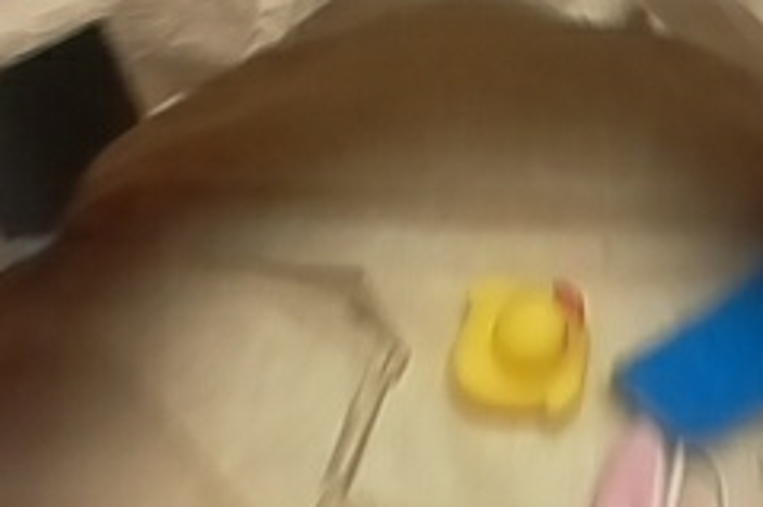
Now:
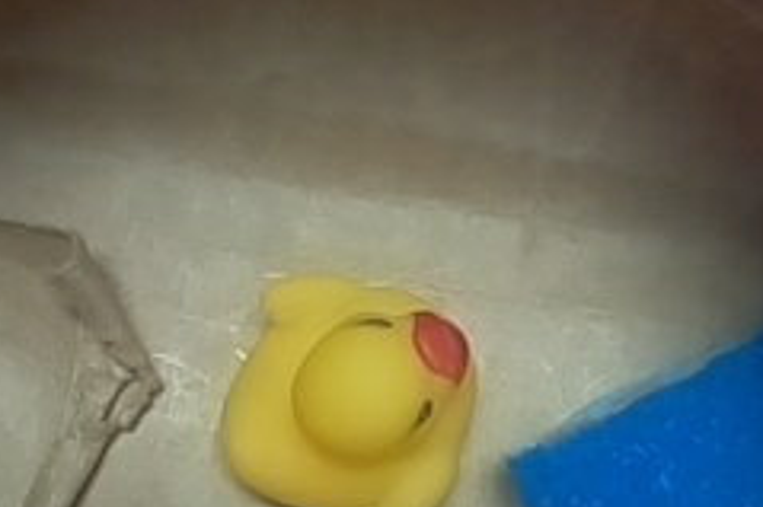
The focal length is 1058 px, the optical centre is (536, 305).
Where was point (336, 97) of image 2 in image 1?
[488, 180]
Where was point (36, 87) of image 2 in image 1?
[320, 196]
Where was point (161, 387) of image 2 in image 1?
[411, 352]
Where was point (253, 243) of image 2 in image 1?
[451, 268]
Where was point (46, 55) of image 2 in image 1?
[325, 177]
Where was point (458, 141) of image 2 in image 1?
[559, 197]
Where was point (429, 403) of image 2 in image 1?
[566, 331]
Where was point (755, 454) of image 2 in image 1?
[751, 342]
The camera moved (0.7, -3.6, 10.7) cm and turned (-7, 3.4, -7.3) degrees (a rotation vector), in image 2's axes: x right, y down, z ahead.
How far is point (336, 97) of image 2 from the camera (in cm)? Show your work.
In image 1: (488, 180)
Lens distortion: small
Without the rotation = (488, 180) rotated by (7, -3.4, 7.3) degrees = (448, 37)
Shift in x = 448 - 336 = 112 px
Pixels from centre = 448 - 536 = -88 px
Depth = (focal length * move right - pixels from centre * move ahead) / shift = (1058 * 0.7 - (-88) * 10.7) / 112 = (740.6 - (-941.6)) / 112 = 1682.2 / 112 = 15.0 cm
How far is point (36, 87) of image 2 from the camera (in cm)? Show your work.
In image 1: (320, 196)
Lens distortion: too large to triangulate
Estimated depth: about 14.5 cm
